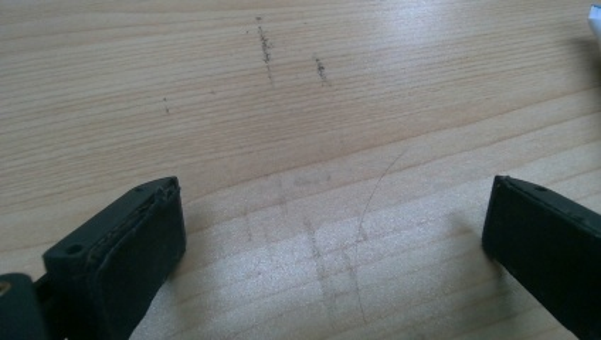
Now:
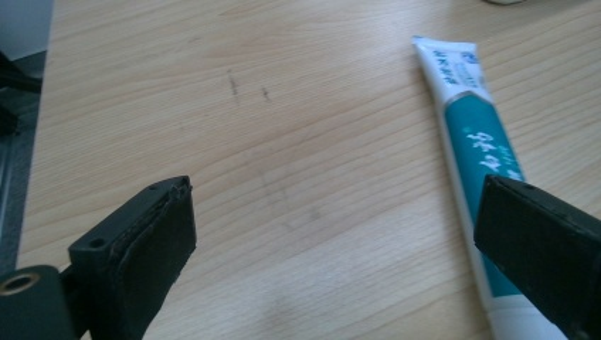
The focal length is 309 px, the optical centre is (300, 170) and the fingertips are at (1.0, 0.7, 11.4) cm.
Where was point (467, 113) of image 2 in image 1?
out of view
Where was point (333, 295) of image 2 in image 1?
out of view
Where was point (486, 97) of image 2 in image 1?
out of view
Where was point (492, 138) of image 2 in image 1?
out of view
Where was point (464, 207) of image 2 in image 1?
out of view
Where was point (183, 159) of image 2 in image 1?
[164, 171]
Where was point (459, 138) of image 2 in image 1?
out of view
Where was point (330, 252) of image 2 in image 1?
out of view
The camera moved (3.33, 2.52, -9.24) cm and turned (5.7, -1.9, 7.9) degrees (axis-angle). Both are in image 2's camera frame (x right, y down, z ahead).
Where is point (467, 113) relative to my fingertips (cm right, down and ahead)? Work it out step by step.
Same point in image 1: out of view, so can't triangulate
Depth by eye ≈ 16.7 cm
Right of the camera = (x - centre x) × depth / focal length = (467 - 300) × 16.7 / 309 = 9.0 cm
Down from the camera = (y - centre y) × depth / focal length = (113 - 170) × 16.7 / 309 = -3.1 cm
Offset = (right, down, depth) - fingertips = (9.0, -3.1, 16.7) - (1.0, 0.7, 11.4) = (8.0, -3.8, 5.3) cm
Between the fingers? no
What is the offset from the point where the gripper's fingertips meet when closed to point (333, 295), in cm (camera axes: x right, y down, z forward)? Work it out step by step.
Same point in image 1: out of view, so can't triangulate
Depth by eye ≈ 14.8 cm
Right of the camera = (x - centre x) × depth / focal length = (333 - 300) × 14.8 / 309 = 1.6 cm
Down from the camera = (y - centre y) × depth / focal length = (295 - 170) × 14.8 / 309 = 6.0 cm
Offset = (right, down, depth) - fingertips = (1.6, 6.0, 14.8) - (1.0, 0.7, 11.4) = (0.6, 5.3, 3.4) cm
Between the fingers? no
